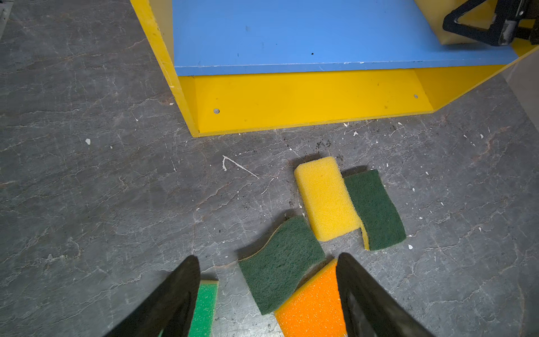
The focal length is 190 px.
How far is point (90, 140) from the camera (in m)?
0.287
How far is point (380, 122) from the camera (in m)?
0.390
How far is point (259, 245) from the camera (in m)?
0.279
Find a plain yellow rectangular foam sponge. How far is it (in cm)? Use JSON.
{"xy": [334, 218], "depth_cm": 28.3}
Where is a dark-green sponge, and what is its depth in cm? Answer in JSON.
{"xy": [274, 269], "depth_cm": 25.1}
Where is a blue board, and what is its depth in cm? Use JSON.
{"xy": [233, 36], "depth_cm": 20.8}
